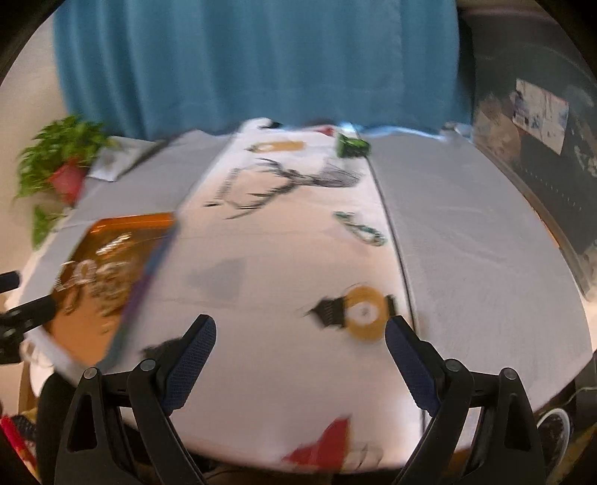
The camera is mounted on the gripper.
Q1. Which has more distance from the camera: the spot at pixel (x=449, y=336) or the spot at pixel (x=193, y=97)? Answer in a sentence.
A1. Of the spot at pixel (x=193, y=97) and the spot at pixel (x=449, y=336), the more remote from the camera is the spot at pixel (x=193, y=97).

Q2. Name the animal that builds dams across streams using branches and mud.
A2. beaver

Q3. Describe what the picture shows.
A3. A robot gripper is held over a table with a white strip down its middle, several small items scattered on it, an orange tray and a potted plant on the left, and a blue curtain behind.

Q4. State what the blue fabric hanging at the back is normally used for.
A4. covering a window or dividing a space

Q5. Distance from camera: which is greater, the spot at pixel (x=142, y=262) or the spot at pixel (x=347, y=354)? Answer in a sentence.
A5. Comparing how far the spot at pixel (x=142, y=262) and the spot at pixel (x=347, y=354) are from the camera, the farther is the spot at pixel (x=142, y=262).

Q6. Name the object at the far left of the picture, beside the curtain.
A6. a green potted plant

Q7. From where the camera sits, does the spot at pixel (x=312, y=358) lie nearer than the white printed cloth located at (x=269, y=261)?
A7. Yep.

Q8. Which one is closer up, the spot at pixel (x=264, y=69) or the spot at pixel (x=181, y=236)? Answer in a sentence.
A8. Comparing the spot at pixel (x=264, y=69) with the spot at pixel (x=181, y=236), the nearer to the camera is the spot at pixel (x=181, y=236).

